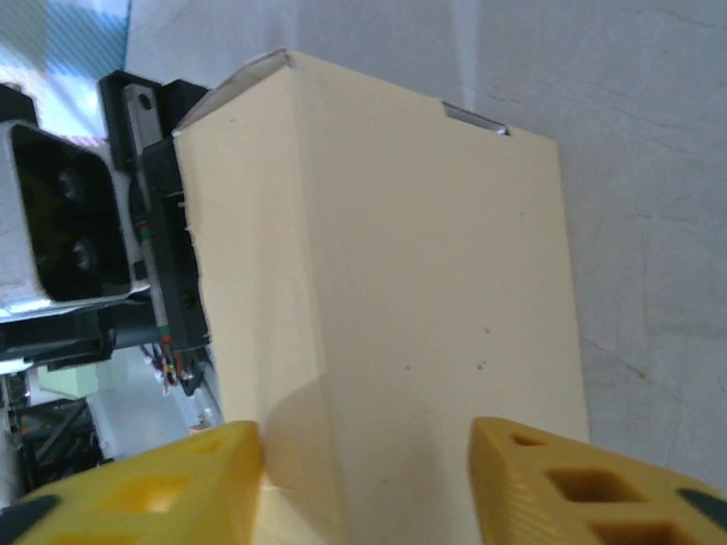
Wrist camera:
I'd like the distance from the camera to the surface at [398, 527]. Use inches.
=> About 3.7 inches.
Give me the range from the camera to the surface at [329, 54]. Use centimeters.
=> About 28.2 centimeters.
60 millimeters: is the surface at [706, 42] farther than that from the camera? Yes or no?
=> Yes.
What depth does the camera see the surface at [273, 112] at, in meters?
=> About 0.088 meters.
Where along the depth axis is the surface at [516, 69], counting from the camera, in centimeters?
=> About 19.6 centimeters.
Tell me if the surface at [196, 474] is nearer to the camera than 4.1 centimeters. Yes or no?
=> No.
